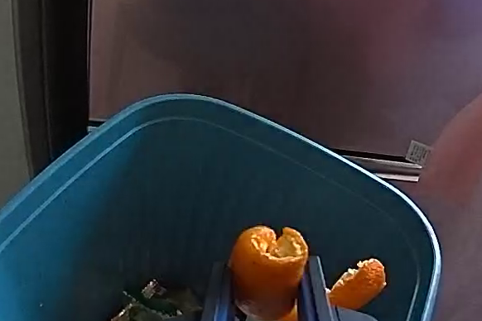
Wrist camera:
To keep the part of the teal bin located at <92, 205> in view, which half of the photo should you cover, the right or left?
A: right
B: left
A: right
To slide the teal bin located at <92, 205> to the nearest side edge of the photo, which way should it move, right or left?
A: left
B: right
A: left
